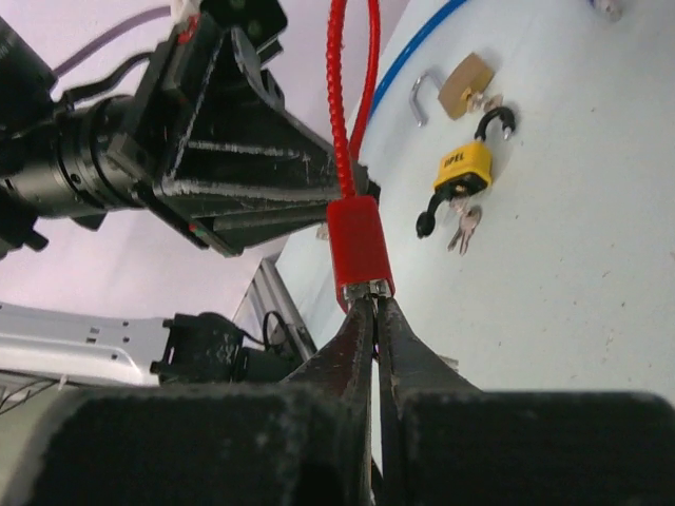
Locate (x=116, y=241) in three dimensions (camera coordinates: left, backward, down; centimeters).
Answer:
(33.7, -72.7, -1.7)

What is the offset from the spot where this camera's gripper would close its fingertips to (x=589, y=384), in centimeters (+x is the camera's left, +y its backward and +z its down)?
(-12.5, -8.8, 5.5)

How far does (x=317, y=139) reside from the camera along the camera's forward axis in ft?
0.628

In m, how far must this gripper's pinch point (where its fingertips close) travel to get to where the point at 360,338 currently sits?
0.046

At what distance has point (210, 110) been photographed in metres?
0.210

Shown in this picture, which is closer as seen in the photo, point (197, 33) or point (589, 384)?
point (197, 33)

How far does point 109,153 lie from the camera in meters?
0.182

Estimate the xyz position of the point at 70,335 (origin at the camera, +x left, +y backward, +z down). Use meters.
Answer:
(0.249, -0.446, 0.078)

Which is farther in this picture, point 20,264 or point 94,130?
point 20,264

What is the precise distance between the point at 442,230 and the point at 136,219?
1.701 feet

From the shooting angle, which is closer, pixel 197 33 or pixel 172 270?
pixel 197 33

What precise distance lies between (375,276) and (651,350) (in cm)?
17.0

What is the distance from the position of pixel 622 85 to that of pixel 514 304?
0.533ft

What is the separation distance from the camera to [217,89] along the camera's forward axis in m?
0.214

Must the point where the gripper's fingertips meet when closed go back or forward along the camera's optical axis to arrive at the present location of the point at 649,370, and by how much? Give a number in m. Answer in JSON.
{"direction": "forward", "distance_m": 0.063}

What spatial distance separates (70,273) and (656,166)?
762 millimetres

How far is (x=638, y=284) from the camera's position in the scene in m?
0.231

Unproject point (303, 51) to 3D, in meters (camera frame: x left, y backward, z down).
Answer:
(0.050, -0.699, -0.308)

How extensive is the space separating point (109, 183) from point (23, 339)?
0.949 ft

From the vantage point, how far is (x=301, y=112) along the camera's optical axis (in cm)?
72.8

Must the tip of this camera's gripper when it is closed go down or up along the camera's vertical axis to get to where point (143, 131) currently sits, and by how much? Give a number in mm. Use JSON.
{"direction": "up", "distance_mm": 68}

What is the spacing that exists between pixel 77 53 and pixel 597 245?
639 millimetres

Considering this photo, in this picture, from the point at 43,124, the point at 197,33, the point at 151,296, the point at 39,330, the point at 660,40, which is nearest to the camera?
the point at 197,33

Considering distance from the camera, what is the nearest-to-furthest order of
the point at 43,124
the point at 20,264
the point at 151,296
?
the point at 43,124 → the point at 20,264 → the point at 151,296

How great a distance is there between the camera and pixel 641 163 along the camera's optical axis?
254 mm

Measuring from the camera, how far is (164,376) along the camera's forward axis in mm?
451

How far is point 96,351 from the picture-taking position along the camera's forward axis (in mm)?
445
